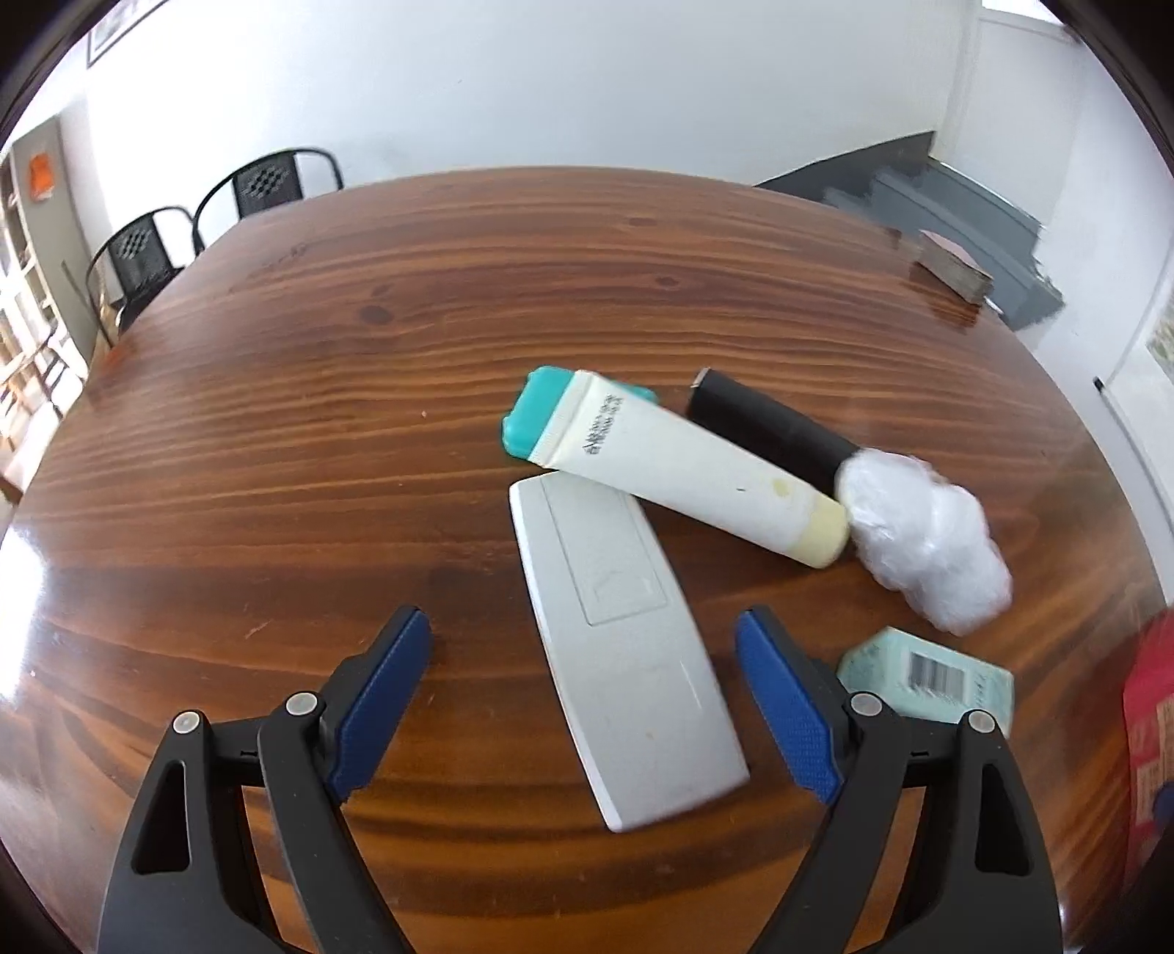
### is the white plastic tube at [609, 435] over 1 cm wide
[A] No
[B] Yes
B

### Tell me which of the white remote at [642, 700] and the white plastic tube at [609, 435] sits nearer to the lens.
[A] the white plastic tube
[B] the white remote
B

